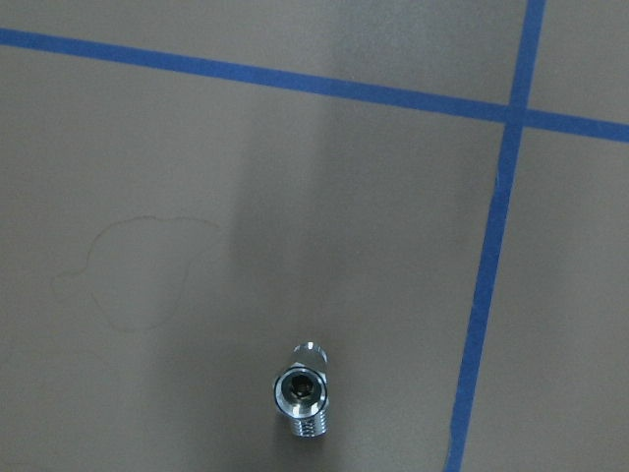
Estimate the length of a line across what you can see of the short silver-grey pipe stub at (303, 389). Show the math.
Real size ≈ 2.4 cm
Opposite edges: (274, 391), (327, 389)
Apparent size = √((327 − 274)² + (391 − 389)²) = 53 px
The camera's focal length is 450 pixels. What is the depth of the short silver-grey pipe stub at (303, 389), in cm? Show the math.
Distance = focal length × real size ÷ apparent size = 450 × 2.4 ÷ 53 = 20.4 cm
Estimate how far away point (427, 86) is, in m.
0.255
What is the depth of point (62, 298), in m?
0.270
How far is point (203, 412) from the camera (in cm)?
26.5
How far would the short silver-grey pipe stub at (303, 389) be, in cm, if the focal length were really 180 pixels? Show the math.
Distance = focal length × real size ÷ apparent size = 180 × 2.4 ÷ 53 = 8.2 cm
